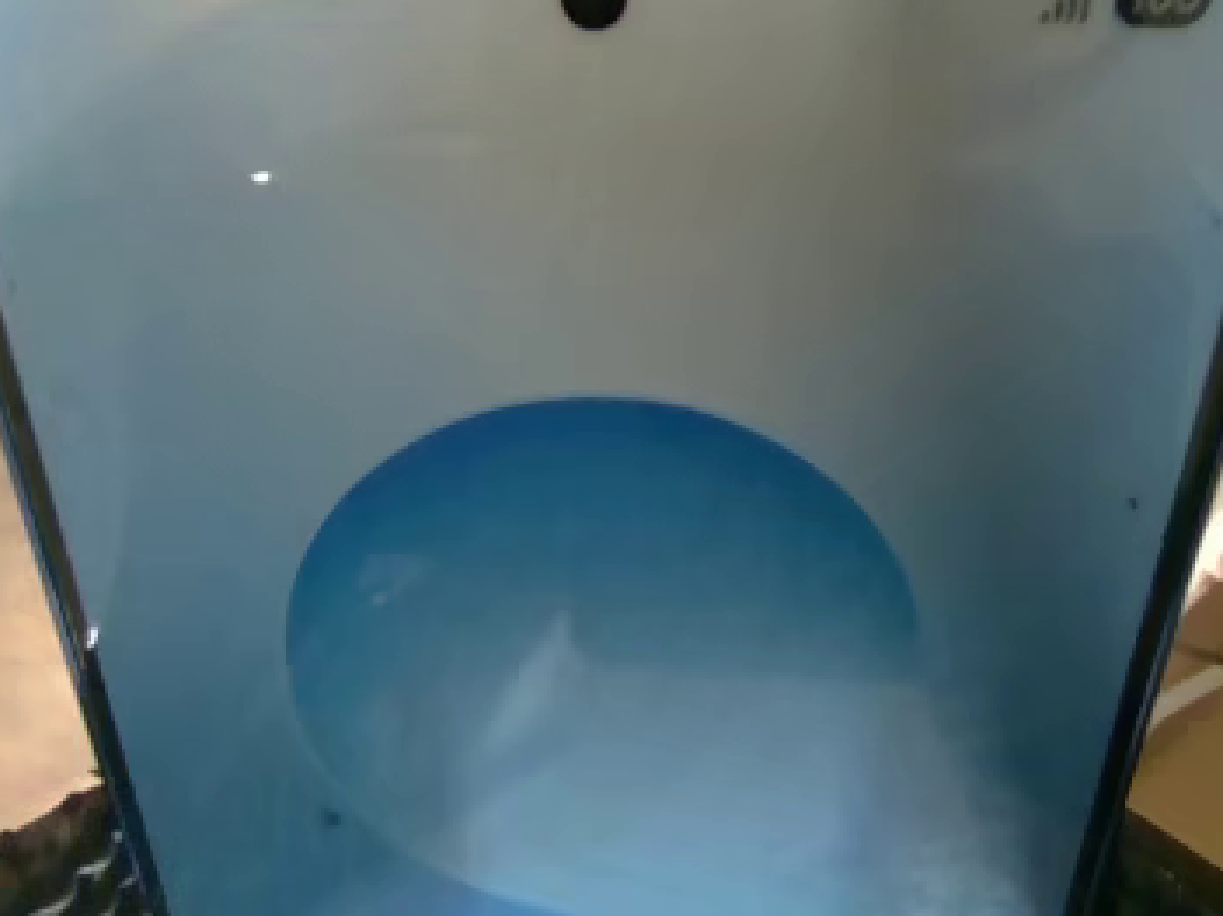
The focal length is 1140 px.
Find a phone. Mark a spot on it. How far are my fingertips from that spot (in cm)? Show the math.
Where the fingertips would meet: at (621, 858), depth ≈ 9.5 cm
Phone: at (611, 252), depth ≈ 6.5 cm
Forward = object depth − fingertip depth = 6.5 − 9.5 = -3.0 cm
Right of the fingertips ≈ 0.0 cm
Down from the fingertips ≈ -4.6 cm
Distance = √(forward² + right² + down²) = √((-3.0)² + 0.0² + (-4.6)²) = 5.5 cm
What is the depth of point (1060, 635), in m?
0.076
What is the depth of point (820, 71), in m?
0.060
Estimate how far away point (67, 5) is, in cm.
6.1
